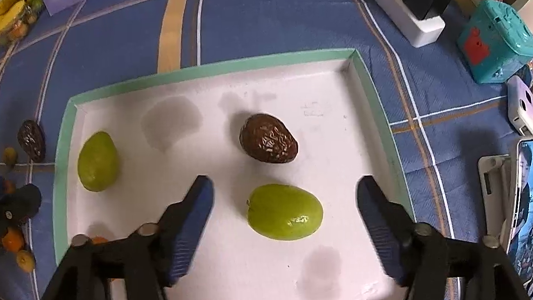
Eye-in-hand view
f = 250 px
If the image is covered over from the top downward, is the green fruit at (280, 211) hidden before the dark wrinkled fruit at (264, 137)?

no

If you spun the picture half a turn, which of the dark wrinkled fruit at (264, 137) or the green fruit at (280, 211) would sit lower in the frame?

the dark wrinkled fruit

